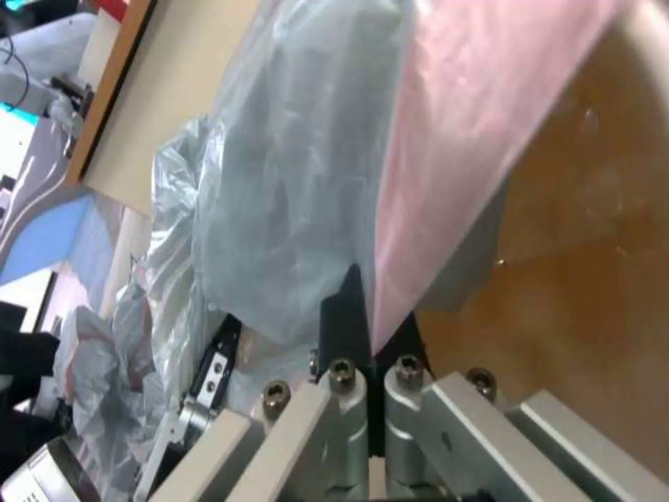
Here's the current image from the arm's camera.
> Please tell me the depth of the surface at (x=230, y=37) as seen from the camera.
0.355 meters
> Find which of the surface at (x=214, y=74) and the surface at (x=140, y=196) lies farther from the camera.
The surface at (x=140, y=196)
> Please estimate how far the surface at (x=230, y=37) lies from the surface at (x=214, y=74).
0.044 meters
